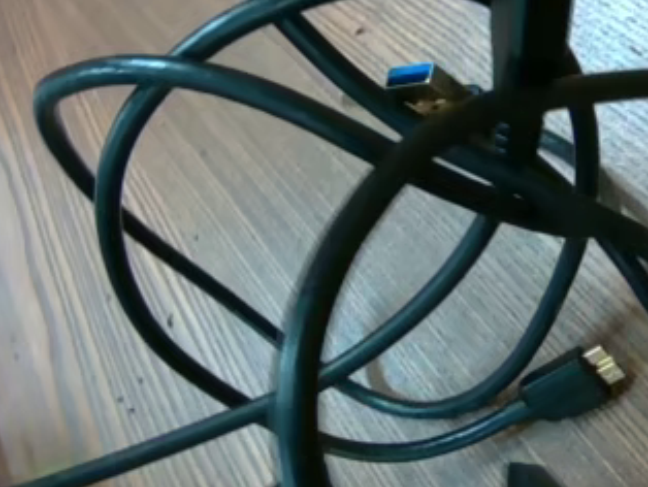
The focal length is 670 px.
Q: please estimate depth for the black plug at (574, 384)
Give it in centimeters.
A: The depth of the black plug at (574, 384) is 18 cm.
